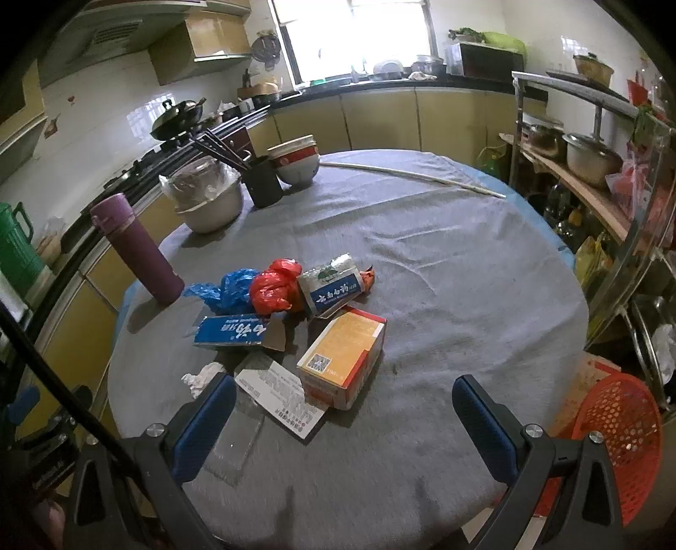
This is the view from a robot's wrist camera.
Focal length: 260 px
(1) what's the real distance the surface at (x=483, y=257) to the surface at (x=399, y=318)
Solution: Around 15.8 cm
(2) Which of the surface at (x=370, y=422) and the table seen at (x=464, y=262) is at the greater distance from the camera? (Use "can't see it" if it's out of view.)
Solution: The table seen at (x=464, y=262)
